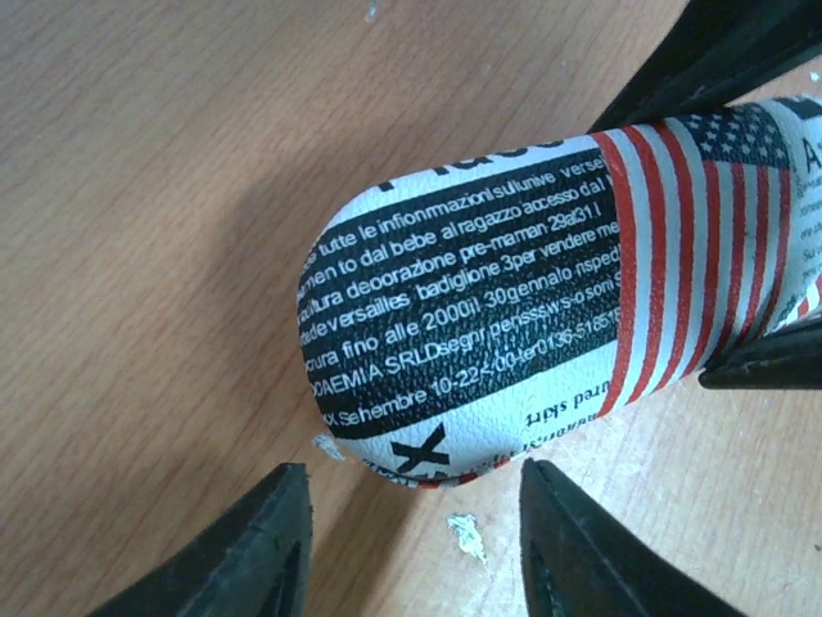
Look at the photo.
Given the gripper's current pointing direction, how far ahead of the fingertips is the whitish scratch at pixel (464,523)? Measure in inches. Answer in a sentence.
Along the tool axis, the whitish scratch at pixel (464,523) sits beyond the tool tip by 0.5 in.

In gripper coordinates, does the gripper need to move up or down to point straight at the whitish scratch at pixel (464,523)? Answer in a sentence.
To aim directly at the whitish scratch at pixel (464,523), the end effector must shift, in its own frame, down.

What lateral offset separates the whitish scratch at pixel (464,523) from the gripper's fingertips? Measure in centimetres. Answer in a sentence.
The side-to-side move that centers the gripper on the whitish scratch at pixel (464,523) is 1.2 cm to the right.

